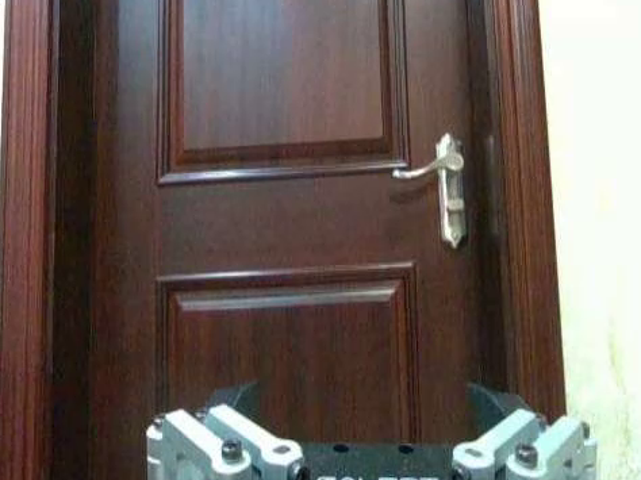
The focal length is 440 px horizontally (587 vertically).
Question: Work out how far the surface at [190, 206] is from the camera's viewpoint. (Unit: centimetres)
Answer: 75.0 centimetres

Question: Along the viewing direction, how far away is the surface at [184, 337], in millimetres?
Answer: 733 millimetres

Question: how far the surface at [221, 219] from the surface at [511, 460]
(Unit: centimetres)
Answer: 66.4 centimetres

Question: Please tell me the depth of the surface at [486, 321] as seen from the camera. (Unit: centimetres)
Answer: 67.6 centimetres

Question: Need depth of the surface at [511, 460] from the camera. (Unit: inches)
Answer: 4.9 inches

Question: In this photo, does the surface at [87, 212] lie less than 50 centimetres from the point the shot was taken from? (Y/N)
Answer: N

